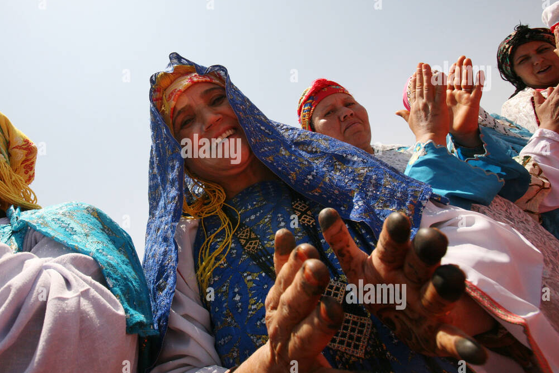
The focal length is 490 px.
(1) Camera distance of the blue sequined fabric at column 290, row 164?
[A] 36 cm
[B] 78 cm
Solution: B
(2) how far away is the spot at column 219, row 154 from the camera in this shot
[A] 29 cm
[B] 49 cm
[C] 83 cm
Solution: C
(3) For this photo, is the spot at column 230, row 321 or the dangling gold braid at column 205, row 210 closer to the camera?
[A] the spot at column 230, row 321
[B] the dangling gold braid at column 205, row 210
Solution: A
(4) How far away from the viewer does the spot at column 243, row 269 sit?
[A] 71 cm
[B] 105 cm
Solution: A
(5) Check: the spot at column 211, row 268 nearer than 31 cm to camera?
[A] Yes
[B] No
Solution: B
